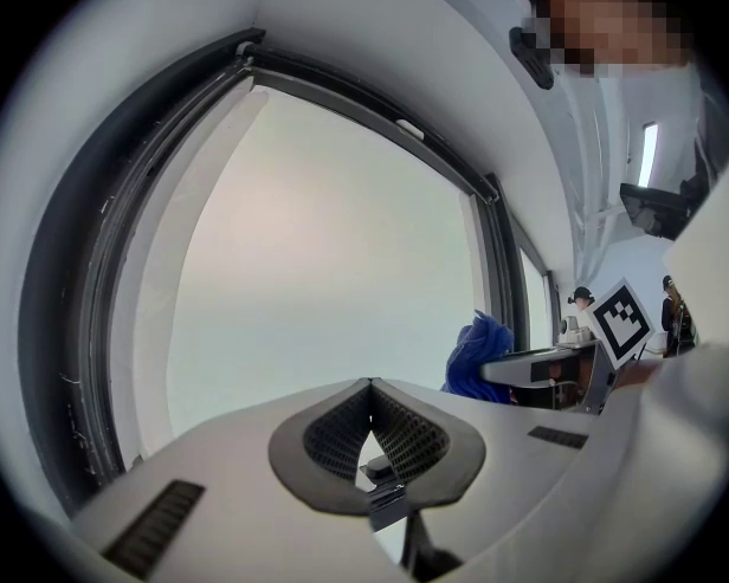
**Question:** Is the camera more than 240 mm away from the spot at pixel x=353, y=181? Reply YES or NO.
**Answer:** YES

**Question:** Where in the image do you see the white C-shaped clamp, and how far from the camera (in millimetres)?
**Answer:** white C-shaped clamp not found

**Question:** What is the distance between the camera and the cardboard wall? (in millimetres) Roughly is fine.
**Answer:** no cardboard wall in this image

